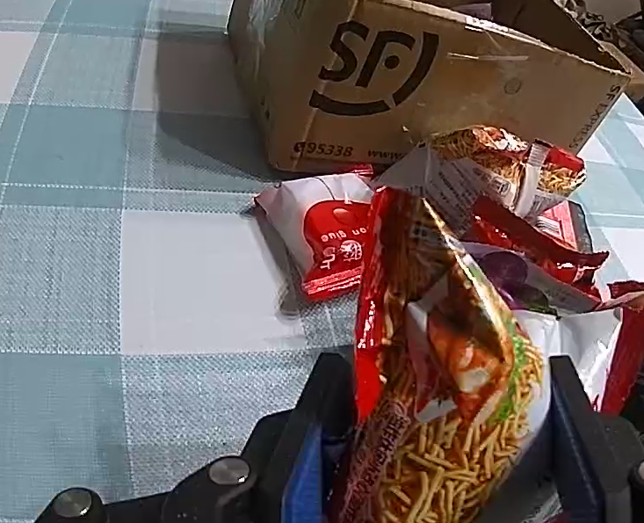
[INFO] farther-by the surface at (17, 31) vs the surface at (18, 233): 7.9 cm
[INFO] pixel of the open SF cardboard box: (405, 56)
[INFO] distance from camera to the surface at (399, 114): 25.6 cm
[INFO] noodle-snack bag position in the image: (445, 399)
